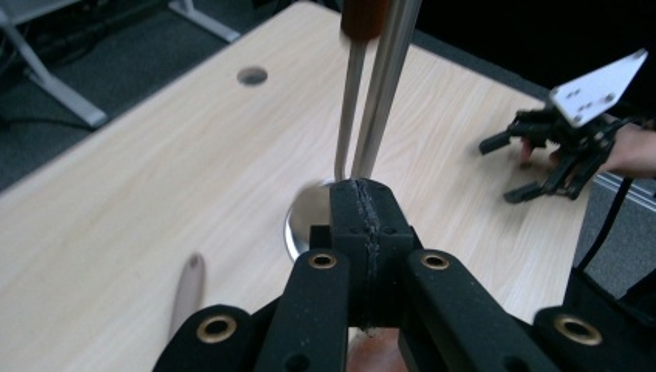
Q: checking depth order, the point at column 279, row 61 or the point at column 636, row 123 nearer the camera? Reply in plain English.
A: Between the point at column 279, row 61 and the point at column 636, row 123, the lens is nearest to the point at column 636, row 123.
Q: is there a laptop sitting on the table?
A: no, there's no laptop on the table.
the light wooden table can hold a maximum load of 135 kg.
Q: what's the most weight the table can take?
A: 135 kg
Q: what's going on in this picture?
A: a black gripper is over a light wooden table with a round shiny object and a handle-like thing on it, while a hand with another black gripper device is at the right.
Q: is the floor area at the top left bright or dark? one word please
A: dark
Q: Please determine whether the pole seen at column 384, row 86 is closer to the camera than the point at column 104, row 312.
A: Yes
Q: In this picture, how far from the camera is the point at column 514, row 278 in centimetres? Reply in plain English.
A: The range from the camera to the point at column 514, row 278 is 38.4 centimetres.
